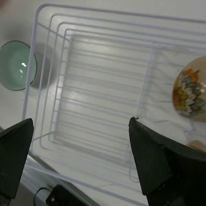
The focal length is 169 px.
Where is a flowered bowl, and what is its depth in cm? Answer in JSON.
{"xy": [198, 95], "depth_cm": 24.7}
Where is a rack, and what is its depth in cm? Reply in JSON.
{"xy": [87, 90], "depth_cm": 40.3}
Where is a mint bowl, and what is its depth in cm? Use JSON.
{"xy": [15, 65], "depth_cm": 44.0}
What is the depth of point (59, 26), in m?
0.38
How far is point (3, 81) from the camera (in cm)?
40.3
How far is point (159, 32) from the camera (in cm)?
34.8
